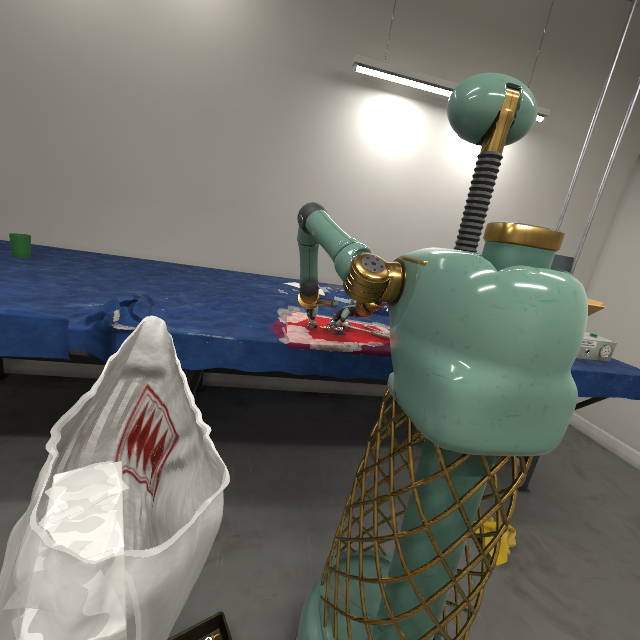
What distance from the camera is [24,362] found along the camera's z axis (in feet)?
6.660

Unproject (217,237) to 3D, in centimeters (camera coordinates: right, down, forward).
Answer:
(-63.2, -50.9, 202.1)

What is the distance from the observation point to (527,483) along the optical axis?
1735 mm

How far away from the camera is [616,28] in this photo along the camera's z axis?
2.057 m

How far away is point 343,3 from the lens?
5.856 ft

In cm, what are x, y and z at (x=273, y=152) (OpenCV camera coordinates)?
(-27.5, -99.1, 193.7)

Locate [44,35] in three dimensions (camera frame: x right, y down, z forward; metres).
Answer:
(-1.363, -1.407, 1.620)

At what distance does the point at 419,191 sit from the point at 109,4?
1.917m

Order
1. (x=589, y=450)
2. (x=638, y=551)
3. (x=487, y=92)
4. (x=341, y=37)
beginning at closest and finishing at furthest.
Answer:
(x=487, y=92) → (x=638, y=551) → (x=341, y=37) → (x=589, y=450)

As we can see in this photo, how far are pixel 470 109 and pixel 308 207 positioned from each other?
1.177ft

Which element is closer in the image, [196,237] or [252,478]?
[252,478]

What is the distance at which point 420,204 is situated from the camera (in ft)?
7.121

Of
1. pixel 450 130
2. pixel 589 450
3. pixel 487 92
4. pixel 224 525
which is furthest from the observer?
pixel 589 450

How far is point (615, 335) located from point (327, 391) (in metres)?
2.111

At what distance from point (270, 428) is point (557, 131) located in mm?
2674

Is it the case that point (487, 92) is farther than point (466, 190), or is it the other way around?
point (466, 190)

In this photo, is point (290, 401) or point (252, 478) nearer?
point (252, 478)

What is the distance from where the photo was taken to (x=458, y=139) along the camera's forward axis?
2091mm

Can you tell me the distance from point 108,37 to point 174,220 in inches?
35.95

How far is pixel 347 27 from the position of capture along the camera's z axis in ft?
5.969

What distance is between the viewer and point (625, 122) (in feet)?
4.679

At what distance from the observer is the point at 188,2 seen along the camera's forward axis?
65.94 inches

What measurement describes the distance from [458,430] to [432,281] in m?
0.229
